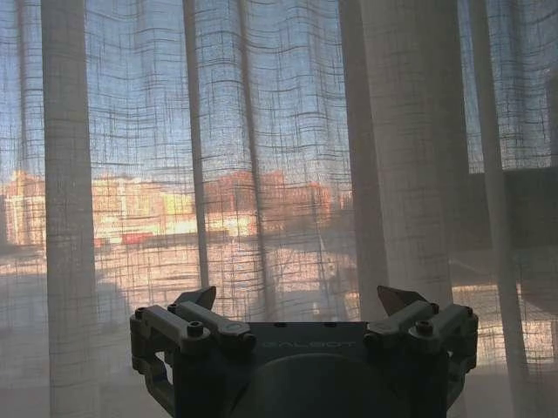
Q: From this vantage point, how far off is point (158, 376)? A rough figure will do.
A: 155 millimeters
